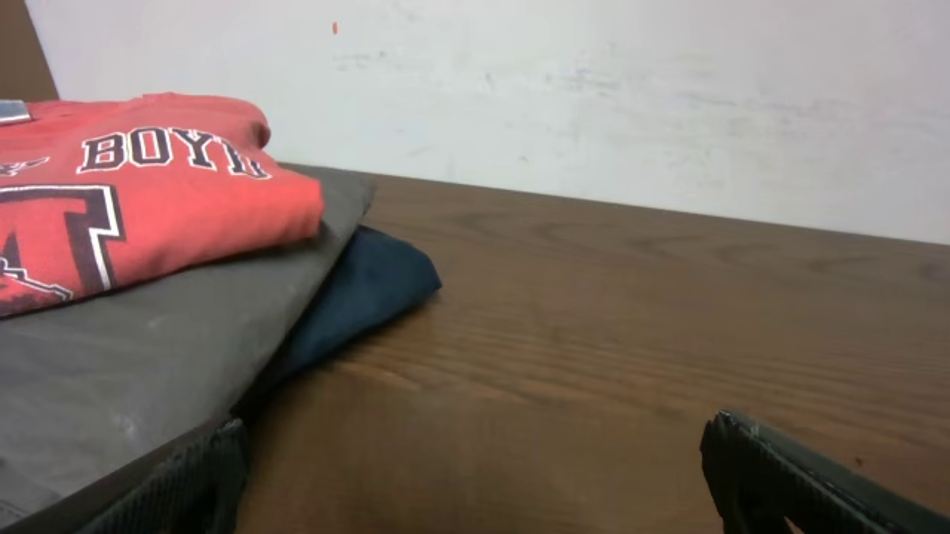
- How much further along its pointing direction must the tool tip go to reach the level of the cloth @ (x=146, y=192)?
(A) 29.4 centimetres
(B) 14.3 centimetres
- (B) 14.3 centimetres
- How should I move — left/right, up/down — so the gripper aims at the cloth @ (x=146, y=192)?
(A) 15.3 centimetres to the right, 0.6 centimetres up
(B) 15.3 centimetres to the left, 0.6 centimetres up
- (B) 15.3 centimetres to the left, 0.6 centimetres up
